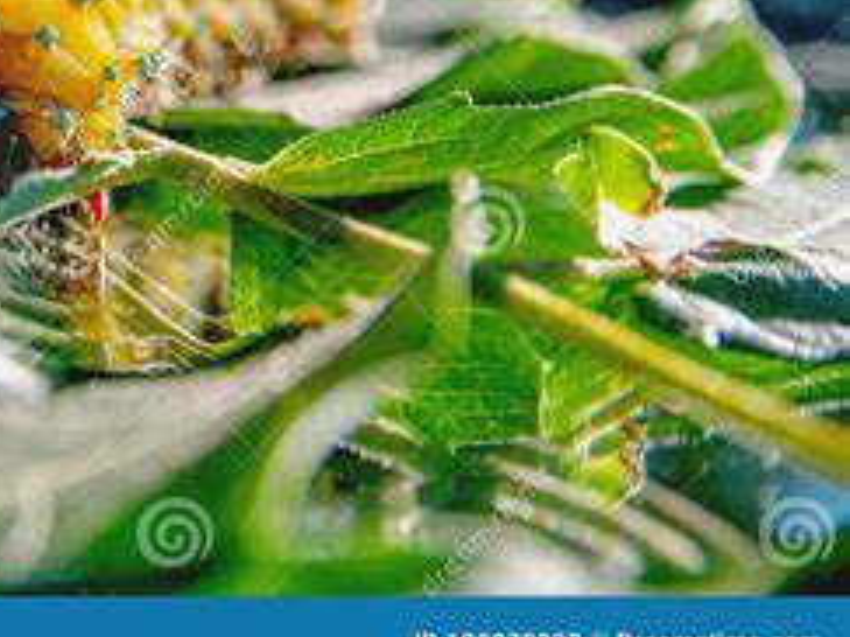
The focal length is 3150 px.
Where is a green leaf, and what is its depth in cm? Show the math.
Position in the image: (487, 141)
Edges: (264, 166), (704, 124)
Apparent span = sqrt((704 - 264)^2 + (166 - 124)^2) = 442 px
Physical span ≈ 2.8 cm
Depth = focal length * physical span / apparent span = 3150 * 2.8 / 442 = 20.0 cm
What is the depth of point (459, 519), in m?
0.189
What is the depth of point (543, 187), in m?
0.198
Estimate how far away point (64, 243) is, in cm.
20.7
